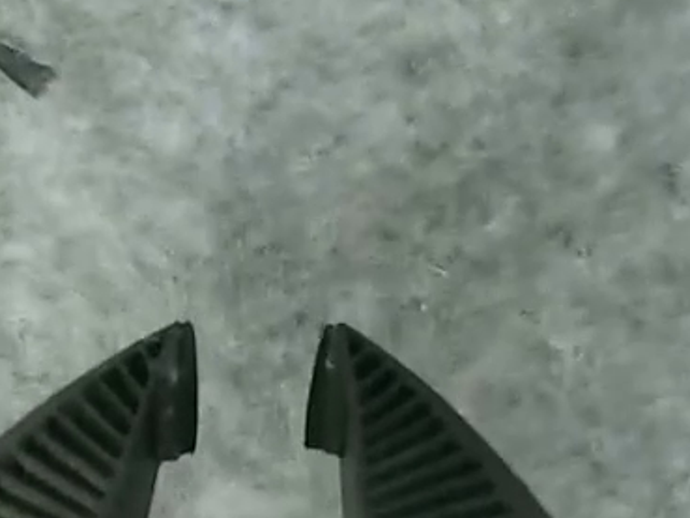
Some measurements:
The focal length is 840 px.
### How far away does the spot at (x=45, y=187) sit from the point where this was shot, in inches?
5.5 in or so.

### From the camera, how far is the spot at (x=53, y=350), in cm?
The spot at (x=53, y=350) sits about 14.3 cm away.

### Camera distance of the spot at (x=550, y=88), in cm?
Roughly 14.6 cm from the viewpoint.

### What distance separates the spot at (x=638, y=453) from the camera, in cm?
It's 15.6 cm away.

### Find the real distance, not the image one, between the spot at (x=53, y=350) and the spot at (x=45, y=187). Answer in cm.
Around 2.8 cm, point to point.

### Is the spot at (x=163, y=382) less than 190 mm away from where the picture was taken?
yes

